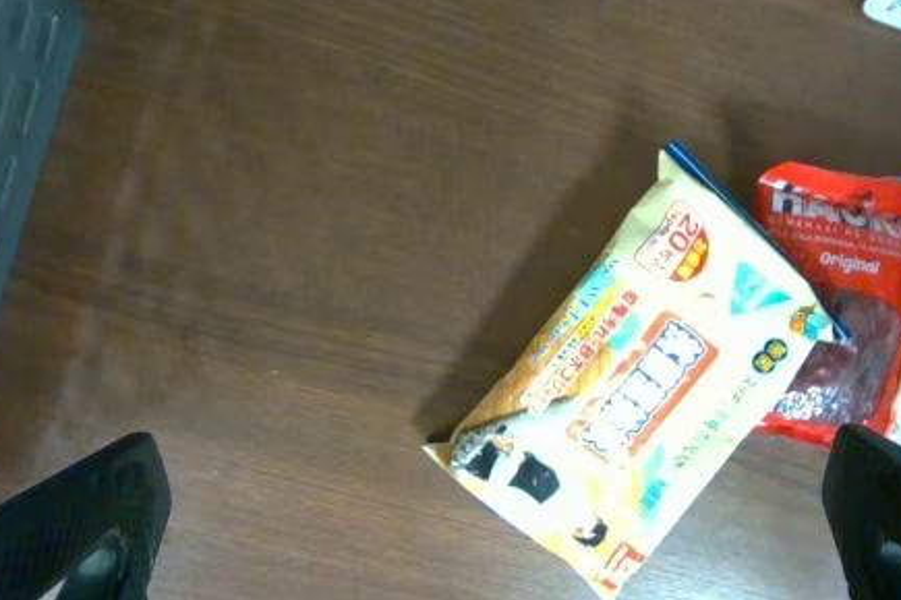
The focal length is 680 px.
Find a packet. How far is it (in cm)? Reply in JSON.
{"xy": [657, 365], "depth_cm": 34.5}
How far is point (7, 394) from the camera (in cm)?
35.5
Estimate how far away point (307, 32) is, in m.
0.36
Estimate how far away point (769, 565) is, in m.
0.40
